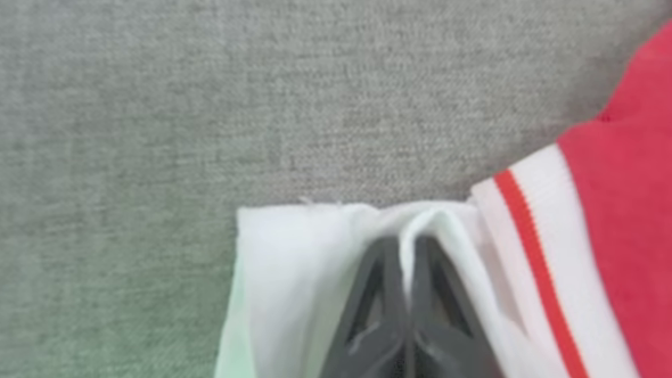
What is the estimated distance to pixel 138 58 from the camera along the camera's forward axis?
11.7 centimetres

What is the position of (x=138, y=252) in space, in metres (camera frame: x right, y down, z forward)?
(-0.034, 0.011, 0.104)

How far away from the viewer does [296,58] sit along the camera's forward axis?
0.385 feet

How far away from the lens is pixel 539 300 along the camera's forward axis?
0.308 feet

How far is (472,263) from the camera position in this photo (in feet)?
0.305

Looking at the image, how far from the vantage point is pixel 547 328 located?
9.3cm

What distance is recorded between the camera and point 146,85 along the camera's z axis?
115 mm

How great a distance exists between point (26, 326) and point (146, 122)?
0.133 ft

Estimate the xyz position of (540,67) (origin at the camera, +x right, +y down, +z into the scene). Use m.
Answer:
(0.045, -0.027, 0.117)

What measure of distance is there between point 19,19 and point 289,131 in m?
0.060

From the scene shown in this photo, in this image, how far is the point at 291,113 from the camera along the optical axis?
0.371ft

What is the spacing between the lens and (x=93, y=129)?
0.112 m

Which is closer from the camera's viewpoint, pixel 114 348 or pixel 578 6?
pixel 114 348

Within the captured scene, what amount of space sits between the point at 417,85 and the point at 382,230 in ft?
0.117

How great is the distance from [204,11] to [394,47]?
4.1 centimetres

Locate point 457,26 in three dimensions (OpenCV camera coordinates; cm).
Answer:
(2.7, -3.6, 12.1)

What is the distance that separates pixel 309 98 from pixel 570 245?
0.058 metres

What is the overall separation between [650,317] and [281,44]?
0.089 meters

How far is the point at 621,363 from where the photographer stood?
0.305 ft
